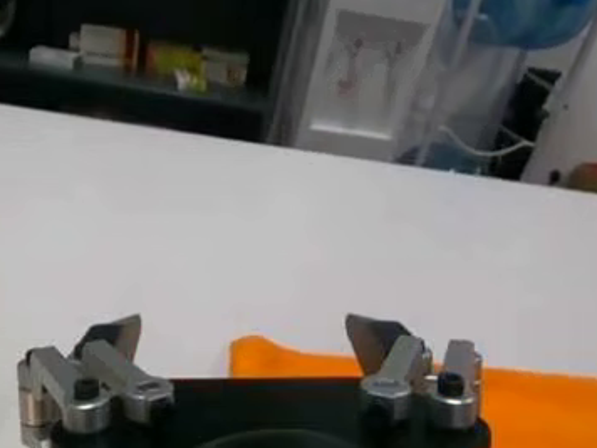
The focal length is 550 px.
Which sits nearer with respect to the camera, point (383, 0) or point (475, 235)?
point (475, 235)

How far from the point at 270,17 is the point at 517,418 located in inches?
63.25

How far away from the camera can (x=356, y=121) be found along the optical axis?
5.184 feet

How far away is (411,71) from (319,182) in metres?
1.134

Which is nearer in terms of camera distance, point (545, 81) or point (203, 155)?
point (203, 155)

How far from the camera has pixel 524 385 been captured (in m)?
0.322

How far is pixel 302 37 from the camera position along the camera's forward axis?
1581mm

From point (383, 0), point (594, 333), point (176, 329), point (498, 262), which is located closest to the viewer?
point (176, 329)

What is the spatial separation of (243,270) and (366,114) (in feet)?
4.229

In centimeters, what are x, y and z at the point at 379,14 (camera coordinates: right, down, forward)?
(20.1, -52.7, 139.5)

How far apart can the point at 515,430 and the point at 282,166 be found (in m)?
0.280

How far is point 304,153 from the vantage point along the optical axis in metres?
0.525

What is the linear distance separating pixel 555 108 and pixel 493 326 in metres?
1.463

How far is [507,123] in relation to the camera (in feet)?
6.374

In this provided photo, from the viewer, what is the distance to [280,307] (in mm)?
330

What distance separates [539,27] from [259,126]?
2.638ft

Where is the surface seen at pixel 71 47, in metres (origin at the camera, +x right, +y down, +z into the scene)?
(-0.689, -0.533, 1.571)

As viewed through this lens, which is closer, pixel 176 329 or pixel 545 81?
pixel 176 329

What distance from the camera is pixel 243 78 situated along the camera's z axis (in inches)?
66.40

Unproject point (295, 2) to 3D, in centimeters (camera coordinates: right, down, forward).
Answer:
(-0.9, -60.1, 147.9)

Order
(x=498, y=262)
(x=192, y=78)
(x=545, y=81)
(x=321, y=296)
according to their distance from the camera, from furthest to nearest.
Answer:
1. (x=545, y=81)
2. (x=192, y=78)
3. (x=498, y=262)
4. (x=321, y=296)

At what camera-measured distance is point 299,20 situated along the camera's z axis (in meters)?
1.620

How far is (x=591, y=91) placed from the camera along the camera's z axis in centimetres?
200.3
